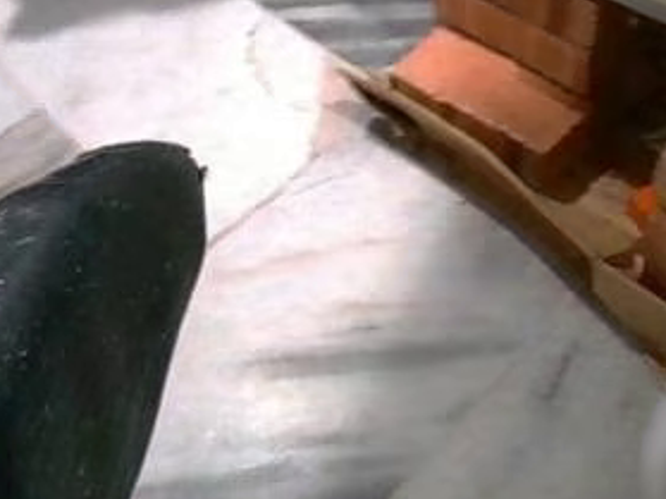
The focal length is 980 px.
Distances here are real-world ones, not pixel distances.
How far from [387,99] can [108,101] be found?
334mm

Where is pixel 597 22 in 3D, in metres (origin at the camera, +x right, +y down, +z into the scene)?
(0.246, -0.210, 0.869)

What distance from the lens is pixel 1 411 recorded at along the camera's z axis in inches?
2.55

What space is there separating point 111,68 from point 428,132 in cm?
40.5

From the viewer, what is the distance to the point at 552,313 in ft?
2.916

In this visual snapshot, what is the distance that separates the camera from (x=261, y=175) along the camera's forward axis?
1.029 metres

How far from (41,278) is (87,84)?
1124mm

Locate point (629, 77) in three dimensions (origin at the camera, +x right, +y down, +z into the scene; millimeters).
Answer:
(304, -175, 960)

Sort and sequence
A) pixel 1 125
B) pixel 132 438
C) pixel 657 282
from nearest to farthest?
pixel 132 438, pixel 657 282, pixel 1 125

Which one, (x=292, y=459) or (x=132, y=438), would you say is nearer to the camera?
(x=132, y=438)

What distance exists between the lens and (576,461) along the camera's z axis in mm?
817

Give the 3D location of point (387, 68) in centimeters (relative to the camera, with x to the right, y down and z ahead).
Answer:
(6.3, -20.6, 109.6)

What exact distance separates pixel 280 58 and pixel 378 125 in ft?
0.532

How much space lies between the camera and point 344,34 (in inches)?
44.94

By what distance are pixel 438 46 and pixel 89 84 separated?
413mm

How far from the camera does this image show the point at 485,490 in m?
0.816

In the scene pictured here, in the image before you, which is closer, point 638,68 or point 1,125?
point 638,68

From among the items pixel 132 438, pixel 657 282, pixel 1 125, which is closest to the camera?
pixel 132 438

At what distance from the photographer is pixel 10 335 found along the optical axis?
6.7 centimetres

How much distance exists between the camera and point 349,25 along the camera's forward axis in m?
1.148

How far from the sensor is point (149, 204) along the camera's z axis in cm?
8.9

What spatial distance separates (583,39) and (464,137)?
0.148 m

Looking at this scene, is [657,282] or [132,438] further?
[657,282]
